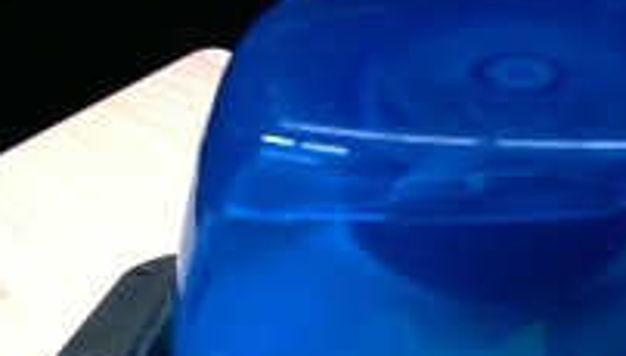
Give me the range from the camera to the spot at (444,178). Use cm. 5.4 cm.
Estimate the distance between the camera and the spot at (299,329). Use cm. 6.0 cm.
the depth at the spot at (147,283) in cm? 8.9 cm.
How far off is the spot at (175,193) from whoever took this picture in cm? 51.4 cm.
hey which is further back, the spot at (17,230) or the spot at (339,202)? The spot at (17,230).
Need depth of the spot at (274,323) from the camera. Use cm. 6.1 cm.
